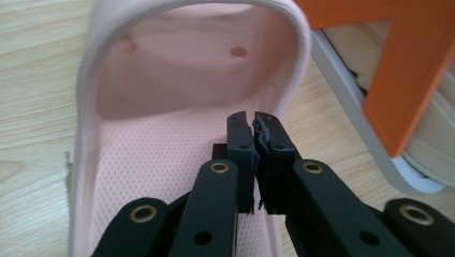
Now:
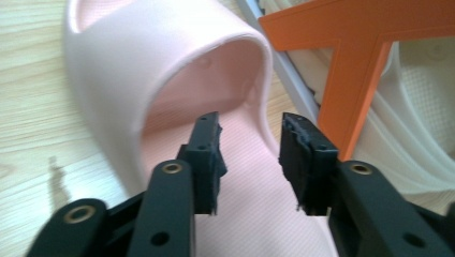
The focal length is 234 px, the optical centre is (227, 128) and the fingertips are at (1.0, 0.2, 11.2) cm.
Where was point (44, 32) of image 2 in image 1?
[52, 11]
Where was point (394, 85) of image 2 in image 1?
out of view
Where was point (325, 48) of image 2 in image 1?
[378, 21]
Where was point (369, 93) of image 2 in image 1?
[440, 73]
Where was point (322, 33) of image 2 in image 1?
[376, 2]
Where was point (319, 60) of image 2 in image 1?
[367, 36]
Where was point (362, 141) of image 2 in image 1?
[421, 130]
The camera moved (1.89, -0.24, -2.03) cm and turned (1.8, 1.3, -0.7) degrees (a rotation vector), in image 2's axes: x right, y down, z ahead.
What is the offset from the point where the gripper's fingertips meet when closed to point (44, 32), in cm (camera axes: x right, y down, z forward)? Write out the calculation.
Match in image 1: (52, 11)
Lens distortion: small
Without the rotation = (52, 11) rotated by (-1.8, -1.3, 0.7) degrees = (48, 16)
Disparity in y = 16 - 32 = -16 px
Pixels from centre = 16 - 128 = -112 px
Depth = (focal length * move down - pixels from centre * move ahead) / disparity = (234 * (-0.24) - (-112) * (-2.03)) / (-16) = (-56.16 - 227.36) / (-16) = -283.52 / (-16) = 17.7 cm
Right of the camera ~ -14.0 cm
Down from the camera ~ -7.4 cm
Offset = (right, down, depth) - fingertips = (-14.0, -7.4, 17.7) - (1.0, 0.2, 11.2) = (-15.0, -7.6, 6.5) cm
Would closing now pinch that exact spot? no
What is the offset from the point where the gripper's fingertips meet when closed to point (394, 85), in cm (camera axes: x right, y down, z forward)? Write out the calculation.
Match in image 1: out of view, so can't triangulate
Depth ~ 14.1 cm
Right of the camera ~ 10.2 cm
Down from the camera ~ -2.7 cm
Offset = (right, down, depth) - fingertips = (10.2, -2.7, 14.1) - (1.0, 0.2, 11.2) = (9.2, -2.9, 2.9) cm
Would closing now pinch that exact spot? no
